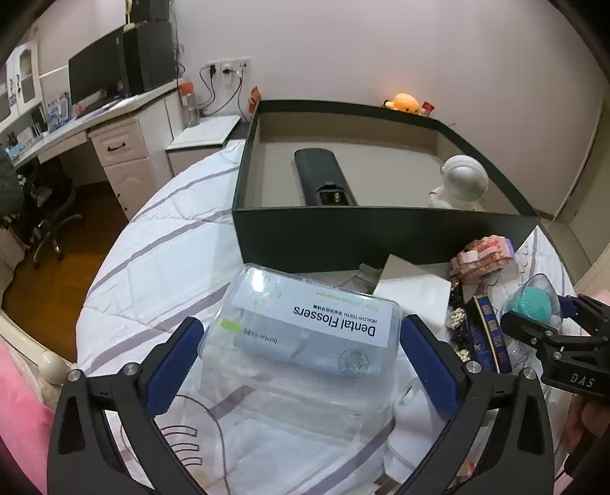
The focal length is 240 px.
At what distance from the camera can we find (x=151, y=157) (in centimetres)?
80.8

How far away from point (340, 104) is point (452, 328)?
29.2 centimetres

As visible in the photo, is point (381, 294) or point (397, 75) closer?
point (381, 294)

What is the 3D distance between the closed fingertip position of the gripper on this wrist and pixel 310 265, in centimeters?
3.3

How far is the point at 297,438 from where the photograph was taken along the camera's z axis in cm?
8.9

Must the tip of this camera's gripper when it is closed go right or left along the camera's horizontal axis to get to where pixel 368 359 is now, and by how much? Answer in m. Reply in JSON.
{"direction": "right", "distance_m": 0.030}

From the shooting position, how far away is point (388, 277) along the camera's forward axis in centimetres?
13.6

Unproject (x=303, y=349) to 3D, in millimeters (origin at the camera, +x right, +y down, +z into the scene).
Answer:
(2, 41, 92)

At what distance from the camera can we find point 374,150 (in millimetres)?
289

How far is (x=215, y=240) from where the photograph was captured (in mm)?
171

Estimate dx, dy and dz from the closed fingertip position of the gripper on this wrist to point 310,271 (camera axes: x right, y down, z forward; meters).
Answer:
(0.008, -0.021, 0.025)

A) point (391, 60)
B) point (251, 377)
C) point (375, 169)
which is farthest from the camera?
point (391, 60)

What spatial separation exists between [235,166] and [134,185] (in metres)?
0.97

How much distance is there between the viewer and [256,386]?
0.09 m

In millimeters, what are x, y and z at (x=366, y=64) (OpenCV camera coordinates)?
(358, -1001, 926)

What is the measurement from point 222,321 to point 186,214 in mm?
128

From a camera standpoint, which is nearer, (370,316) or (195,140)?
(370,316)

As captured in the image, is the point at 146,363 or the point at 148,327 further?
the point at 148,327

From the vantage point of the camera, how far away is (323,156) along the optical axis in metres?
0.24

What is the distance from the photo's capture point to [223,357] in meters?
0.09

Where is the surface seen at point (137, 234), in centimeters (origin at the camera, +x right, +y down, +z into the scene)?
(-14.2, -1.4, 17.1)

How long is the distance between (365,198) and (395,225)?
0.307 ft

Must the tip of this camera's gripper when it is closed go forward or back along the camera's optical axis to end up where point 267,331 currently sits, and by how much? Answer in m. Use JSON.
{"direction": "back", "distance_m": 0.034}

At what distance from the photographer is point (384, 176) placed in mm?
247

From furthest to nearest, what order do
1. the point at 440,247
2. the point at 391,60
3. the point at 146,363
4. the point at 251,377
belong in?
the point at 391,60 → the point at 440,247 → the point at 251,377 → the point at 146,363

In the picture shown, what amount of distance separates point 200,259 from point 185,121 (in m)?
1.25

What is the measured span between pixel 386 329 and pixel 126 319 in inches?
6.20
